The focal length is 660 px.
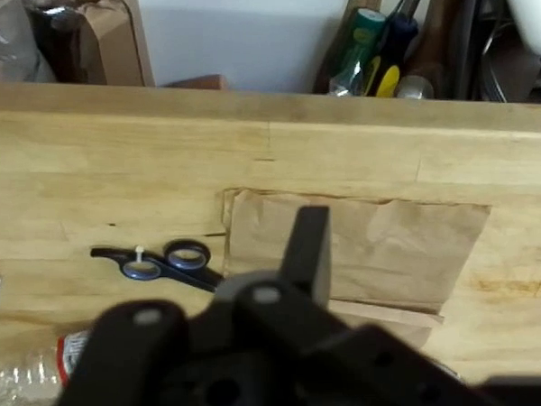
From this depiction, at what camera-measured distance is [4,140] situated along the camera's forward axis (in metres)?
0.382

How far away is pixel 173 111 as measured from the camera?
36.5cm

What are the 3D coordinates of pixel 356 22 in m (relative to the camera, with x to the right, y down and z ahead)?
(0.068, -0.144, 0.516)

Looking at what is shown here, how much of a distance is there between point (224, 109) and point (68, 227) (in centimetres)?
14.5

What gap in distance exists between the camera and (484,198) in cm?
40.2

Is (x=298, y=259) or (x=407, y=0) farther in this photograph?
(x=407, y=0)

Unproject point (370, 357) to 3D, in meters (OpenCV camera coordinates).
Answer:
(0.014, 0.021, 0.092)

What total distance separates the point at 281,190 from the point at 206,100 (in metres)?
0.073

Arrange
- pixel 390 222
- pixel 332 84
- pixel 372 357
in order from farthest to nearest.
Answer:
1. pixel 332 84
2. pixel 390 222
3. pixel 372 357

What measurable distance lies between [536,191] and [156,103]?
0.232 meters

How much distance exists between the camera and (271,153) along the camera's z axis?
378 mm

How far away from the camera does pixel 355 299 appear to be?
0.508m

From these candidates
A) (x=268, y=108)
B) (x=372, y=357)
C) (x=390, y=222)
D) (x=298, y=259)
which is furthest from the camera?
(x=390, y=222)

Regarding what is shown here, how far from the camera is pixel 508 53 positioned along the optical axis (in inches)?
19.55

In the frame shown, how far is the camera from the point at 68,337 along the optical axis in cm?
54.6

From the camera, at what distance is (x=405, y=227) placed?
1.393 ft

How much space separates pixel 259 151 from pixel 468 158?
0.396 ft

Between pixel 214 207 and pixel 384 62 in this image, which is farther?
pixel 384 62

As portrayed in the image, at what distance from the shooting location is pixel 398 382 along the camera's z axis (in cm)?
8.7

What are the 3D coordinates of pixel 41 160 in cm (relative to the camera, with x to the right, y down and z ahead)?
(-12.5, -2.5, 39.3)

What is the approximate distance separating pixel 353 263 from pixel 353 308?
0.061 metres

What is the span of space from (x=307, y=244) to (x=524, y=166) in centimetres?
27.7

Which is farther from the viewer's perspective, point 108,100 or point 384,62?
point 384,62
